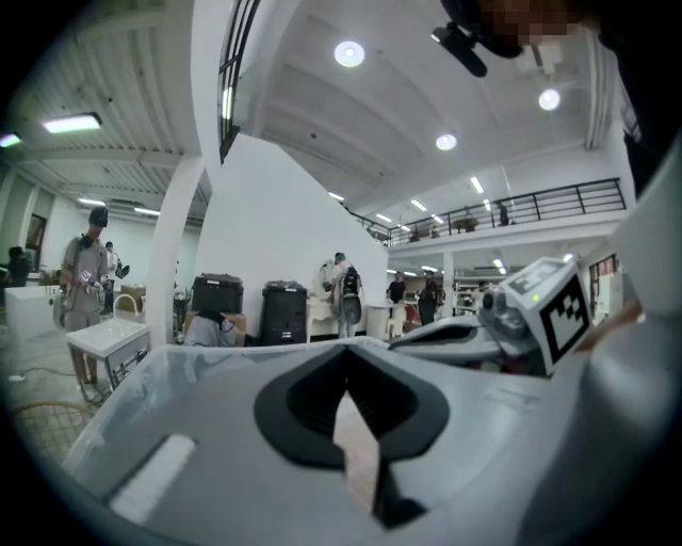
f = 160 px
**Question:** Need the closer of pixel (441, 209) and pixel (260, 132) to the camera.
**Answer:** pixel (260, 132)

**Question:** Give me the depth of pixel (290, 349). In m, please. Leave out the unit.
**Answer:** 0.38

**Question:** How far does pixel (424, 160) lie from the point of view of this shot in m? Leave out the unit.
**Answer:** 5.24

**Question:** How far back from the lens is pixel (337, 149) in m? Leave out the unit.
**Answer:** 5.33

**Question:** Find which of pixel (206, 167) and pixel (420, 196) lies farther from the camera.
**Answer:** pixel (420, 196)

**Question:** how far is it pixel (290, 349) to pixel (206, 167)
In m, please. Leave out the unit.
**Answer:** 2.35

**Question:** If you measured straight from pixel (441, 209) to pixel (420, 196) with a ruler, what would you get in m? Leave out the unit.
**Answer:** 1.69

